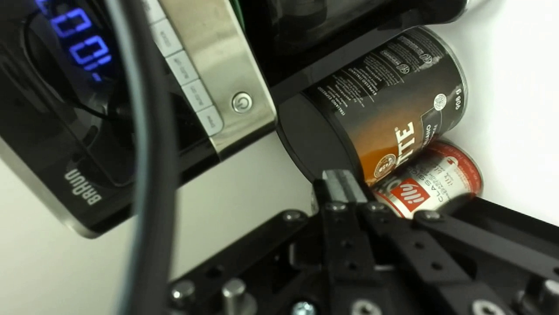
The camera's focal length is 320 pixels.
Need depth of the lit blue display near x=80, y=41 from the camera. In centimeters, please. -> 15.0 centimeters
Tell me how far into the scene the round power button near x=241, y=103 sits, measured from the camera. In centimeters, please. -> 18.7 centimeters
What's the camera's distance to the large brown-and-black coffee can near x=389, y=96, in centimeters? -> 31.7 centimeters
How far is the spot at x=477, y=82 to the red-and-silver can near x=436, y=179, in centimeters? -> 11.3 centimeters
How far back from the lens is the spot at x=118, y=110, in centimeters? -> 16.5 centimeters
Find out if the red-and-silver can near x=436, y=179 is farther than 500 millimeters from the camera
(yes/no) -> no
